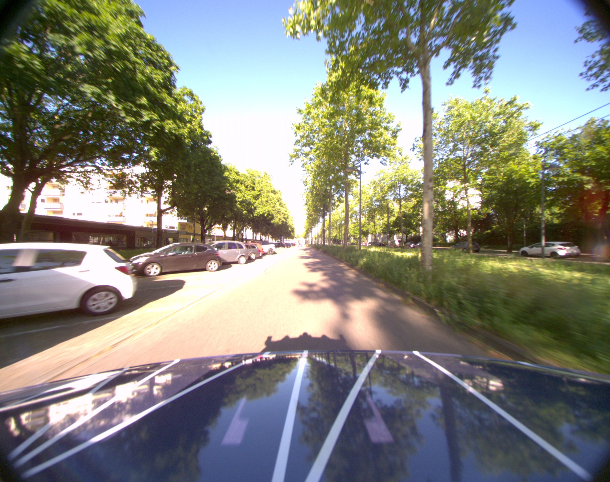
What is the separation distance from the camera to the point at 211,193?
56.4 ft

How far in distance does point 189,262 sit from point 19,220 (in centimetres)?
819

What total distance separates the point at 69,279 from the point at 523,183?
113ft

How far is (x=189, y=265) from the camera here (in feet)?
33.3

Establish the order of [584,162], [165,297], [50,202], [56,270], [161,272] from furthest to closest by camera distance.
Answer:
[50,202] → [584,162] → [161,272] → [165,297] → [56,270]

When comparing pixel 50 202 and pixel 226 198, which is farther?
pixel 50 202

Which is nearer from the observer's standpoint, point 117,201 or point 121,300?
point 121,300

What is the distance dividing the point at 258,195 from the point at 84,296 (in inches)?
1371

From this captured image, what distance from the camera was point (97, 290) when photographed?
443cm

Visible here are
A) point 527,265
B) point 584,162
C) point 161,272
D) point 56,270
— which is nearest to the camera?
point 56,270

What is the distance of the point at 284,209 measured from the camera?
5652 cm

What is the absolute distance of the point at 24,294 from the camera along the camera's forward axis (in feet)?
12.5

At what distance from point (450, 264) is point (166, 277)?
12060 millimetres

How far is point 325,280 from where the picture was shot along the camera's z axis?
9103 millimetres

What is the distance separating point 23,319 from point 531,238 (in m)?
46.2

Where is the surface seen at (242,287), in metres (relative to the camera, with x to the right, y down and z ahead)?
(-2.43, 1.69, 8.19)

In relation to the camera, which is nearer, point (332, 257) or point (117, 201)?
point (332, 257)

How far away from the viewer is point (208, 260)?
10.7 meters

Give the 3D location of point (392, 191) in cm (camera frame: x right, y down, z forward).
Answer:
(1286, -767, 3201)

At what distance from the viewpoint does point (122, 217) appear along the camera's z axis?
4647cm

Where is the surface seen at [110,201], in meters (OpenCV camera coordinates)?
(-43.38, -9.23, 47.36)

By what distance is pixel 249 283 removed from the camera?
8964 millimetres

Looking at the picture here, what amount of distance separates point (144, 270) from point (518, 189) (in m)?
37.1
